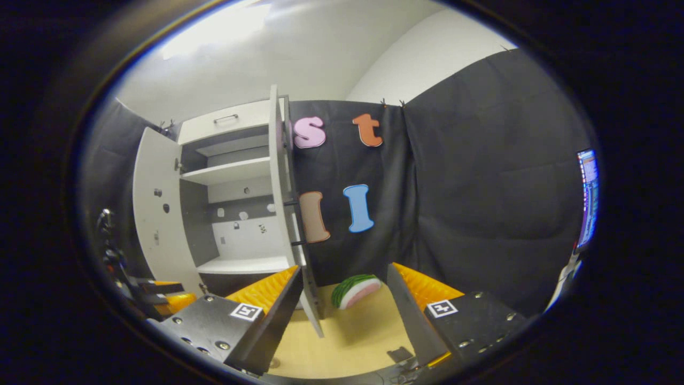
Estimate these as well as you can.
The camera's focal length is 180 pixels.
Prompt: How far is it from the spot at pixel x=419, y=95 over to the watermelon slice @ x=355, y=289 (inches)?
Response: ~57.1 inches.

Prompt: At what distance from the camera does the watermelon slice @ x=355, y=289 appear (inches)?
Response: ~28.3 inches.

Prompt: what is distance of the spot at pixel x=366, y=221 to the camera
I need it in inches.
Response: ~40.0 inches.

Prompt: What is the distance between the camera and the spot at pixel x=355, y=251 (inches)?
Response: ~39.5 inches.

Prompt: which is nearer, the spot at pixel x=282, y=198 or the spot at pixel x=315, y=75
Response: The spot at pixel x=282, y=198.

